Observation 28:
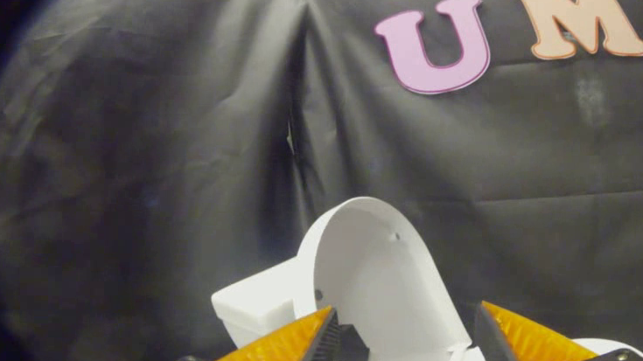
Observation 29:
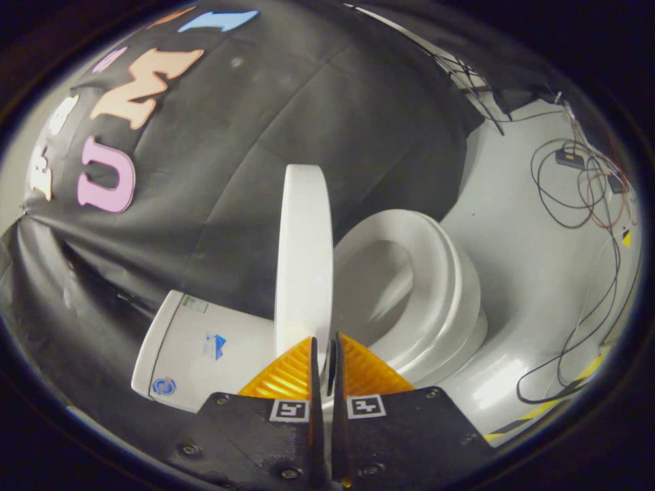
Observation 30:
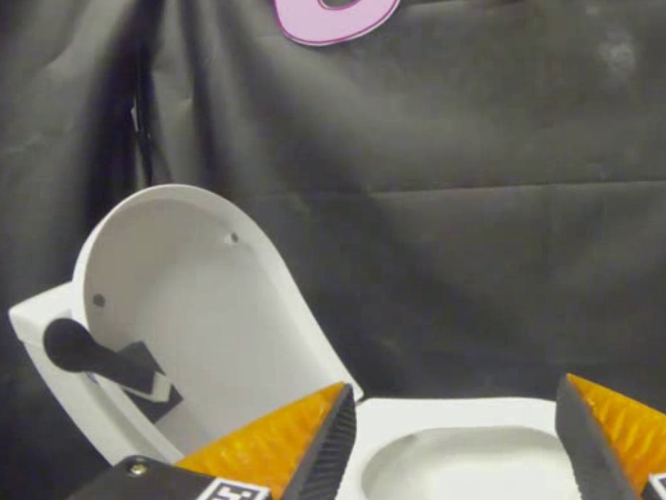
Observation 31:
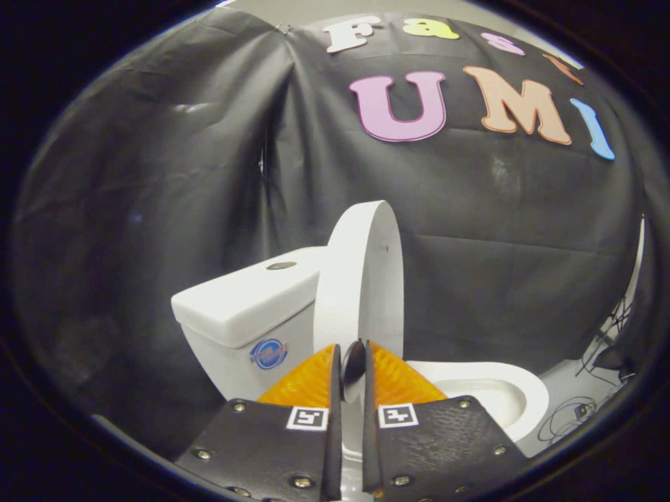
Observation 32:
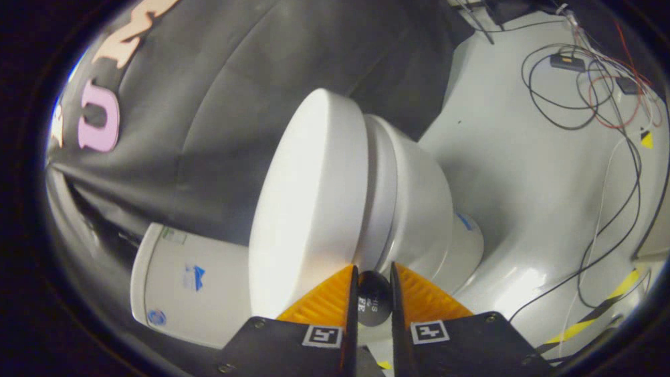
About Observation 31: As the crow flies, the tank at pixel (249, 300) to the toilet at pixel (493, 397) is 53.6 centimetres.
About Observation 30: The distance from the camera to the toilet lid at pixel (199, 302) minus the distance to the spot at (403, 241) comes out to -28.2 centimetres.
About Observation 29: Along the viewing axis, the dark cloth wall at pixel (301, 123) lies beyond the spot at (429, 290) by 28.9 centimetres.
